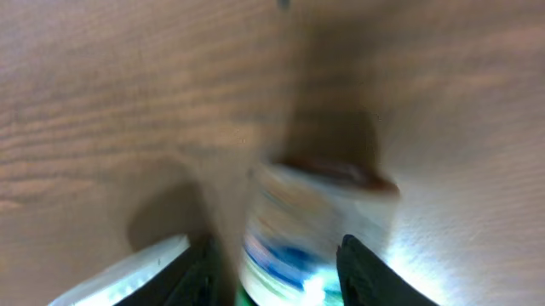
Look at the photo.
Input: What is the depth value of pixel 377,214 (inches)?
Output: approximately 6.2 in
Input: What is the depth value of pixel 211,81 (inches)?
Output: approximately 7.1 in
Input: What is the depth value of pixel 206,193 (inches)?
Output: approximately 7.4 in
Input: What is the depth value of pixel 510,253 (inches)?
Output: approximately 5.6 in
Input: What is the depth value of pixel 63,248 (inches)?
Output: approximately 9.0 in
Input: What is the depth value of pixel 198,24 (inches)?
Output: approximately 7.1 in
